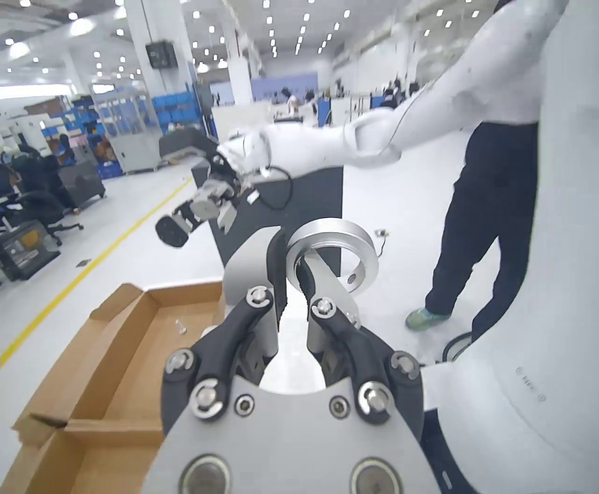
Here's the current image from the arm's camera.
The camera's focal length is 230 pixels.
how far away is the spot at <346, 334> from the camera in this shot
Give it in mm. Its depth is about 79 millimetres.
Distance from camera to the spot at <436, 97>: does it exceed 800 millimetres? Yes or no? no
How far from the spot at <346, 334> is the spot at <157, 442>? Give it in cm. Approximately 44.4 centimetres.
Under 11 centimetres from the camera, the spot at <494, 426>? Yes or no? no
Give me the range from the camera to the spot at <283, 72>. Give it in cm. 642.3 centimetres from the camera.
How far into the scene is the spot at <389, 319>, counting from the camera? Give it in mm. 1340 millimetres or so.
